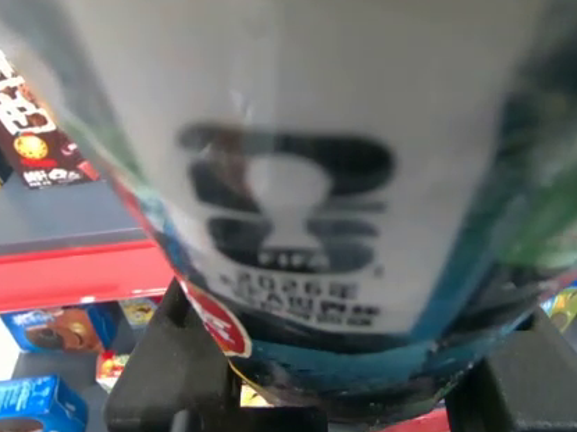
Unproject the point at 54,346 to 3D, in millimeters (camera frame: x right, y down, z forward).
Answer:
(-336, 188, 665)

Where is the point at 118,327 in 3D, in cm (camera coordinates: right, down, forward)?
(-24.7, 16.2, 67.4)

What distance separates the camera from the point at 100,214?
1.048ft

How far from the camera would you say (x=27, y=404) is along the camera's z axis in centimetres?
55.0

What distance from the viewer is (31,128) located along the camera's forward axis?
1.001ft

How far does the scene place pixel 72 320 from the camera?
618 millimetres

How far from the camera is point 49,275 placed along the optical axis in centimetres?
30.8

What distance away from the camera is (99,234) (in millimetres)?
308

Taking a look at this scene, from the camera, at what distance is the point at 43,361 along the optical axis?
26.20 inches

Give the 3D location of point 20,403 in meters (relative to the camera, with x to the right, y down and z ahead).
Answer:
(-0.320, 0.224, 0.551)

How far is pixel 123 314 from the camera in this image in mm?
682

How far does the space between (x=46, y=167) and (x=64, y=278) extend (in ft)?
0.268

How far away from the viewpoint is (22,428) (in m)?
0.567
